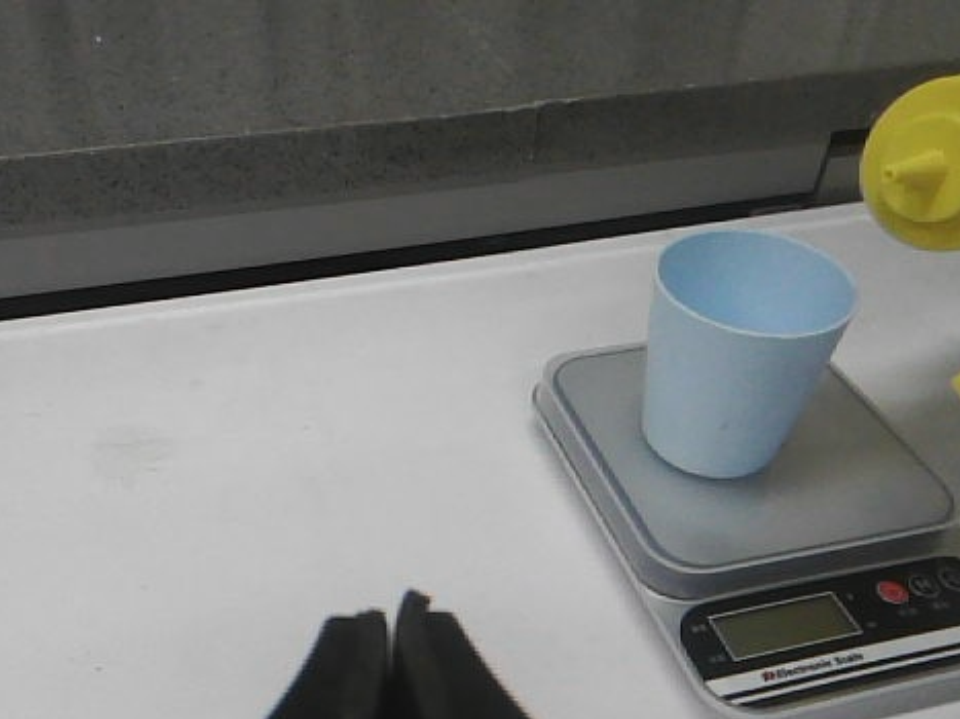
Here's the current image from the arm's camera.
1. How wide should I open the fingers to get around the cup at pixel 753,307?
6.6 cm
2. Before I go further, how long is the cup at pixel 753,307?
10.1 cm
